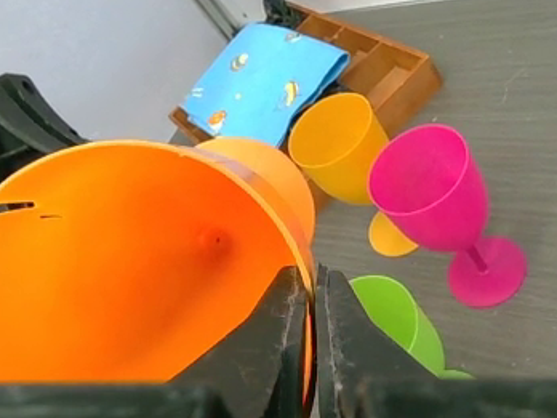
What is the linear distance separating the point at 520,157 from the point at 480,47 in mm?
190

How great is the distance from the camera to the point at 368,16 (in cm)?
92.0

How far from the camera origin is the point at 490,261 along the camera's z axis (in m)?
0.577

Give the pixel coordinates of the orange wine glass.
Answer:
(104,265)

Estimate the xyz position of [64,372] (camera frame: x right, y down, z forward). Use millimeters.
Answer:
(-57, 44, 173)

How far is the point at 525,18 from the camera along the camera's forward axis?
2.413ft

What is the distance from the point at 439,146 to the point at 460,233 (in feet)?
0.239

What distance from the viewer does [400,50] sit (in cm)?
75.4

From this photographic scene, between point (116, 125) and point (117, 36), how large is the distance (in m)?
0.141

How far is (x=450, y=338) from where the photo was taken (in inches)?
22.07

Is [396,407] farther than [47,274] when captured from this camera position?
No

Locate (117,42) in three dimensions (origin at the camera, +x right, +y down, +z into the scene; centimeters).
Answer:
(-25.3, -26.4, 101.0)

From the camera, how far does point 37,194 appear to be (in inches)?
6.33

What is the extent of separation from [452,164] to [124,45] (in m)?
0.681

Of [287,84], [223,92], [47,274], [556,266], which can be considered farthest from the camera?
[223,92]

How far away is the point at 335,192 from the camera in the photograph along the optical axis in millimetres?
573

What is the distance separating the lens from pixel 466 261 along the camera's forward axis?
0.592 meters

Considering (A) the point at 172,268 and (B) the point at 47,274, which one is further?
(A) the point at 172,268
